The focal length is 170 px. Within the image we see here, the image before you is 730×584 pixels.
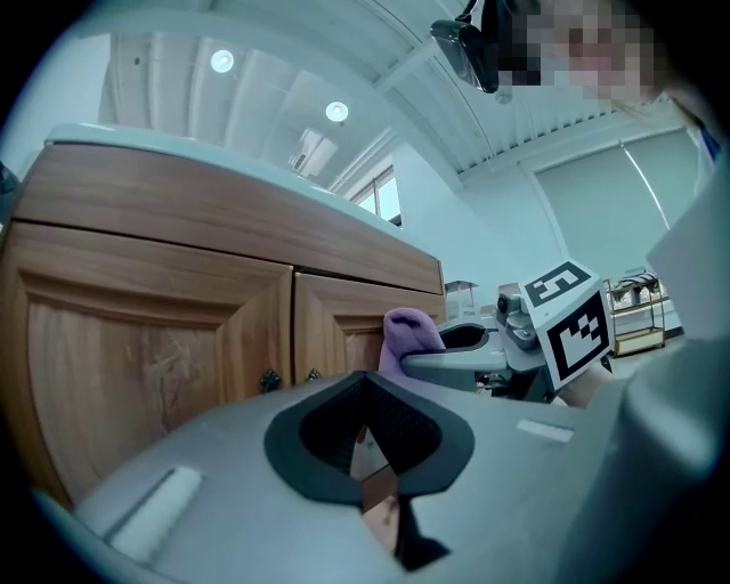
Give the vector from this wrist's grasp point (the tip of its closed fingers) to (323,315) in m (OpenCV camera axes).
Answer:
(-0.043, -0.030, 0.035)

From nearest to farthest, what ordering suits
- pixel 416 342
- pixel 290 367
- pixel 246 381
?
pixel 246 381
pixel 290 367
pixel 416 342

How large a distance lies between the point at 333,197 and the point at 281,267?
10.3 cm

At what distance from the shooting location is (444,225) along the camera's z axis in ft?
8.86

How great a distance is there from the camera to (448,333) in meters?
0.18

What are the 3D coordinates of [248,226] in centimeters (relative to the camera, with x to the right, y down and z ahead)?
(-8.9, -4.7, 11.3)

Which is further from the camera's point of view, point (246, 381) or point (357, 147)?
point (357, 147)

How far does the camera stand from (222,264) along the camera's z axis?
3.88 inches

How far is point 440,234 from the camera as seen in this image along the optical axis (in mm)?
2743

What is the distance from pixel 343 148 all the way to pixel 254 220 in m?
5.79

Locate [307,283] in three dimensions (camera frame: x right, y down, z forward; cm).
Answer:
(-4.8, -0.4, 14.1)

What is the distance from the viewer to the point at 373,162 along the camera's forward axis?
438.5 centimetres

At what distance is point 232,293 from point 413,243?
10.23 inches

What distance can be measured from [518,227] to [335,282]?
9.350 feet

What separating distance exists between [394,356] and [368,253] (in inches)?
4.67

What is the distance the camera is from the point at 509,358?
4.21 inches

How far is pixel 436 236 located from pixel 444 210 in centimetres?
49.9

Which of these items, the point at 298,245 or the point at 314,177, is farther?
the point at 314,177

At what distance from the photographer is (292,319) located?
0.13 meters

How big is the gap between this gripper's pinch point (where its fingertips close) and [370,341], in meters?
0.07

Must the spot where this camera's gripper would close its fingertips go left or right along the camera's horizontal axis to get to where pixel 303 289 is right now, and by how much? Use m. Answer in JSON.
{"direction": "left", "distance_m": 0.058}

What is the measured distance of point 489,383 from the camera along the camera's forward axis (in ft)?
0.40

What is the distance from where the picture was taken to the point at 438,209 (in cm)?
279.3

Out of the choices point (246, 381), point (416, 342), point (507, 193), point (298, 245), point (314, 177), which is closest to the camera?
point (246, 381)

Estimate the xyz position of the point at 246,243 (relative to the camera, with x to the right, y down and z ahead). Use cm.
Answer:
(-8.7, -3.3, 11.2)

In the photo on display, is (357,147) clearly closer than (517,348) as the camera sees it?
No

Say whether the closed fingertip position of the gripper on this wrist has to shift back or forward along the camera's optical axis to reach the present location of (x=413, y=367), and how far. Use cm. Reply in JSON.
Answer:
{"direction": "forward", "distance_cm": 4.4}
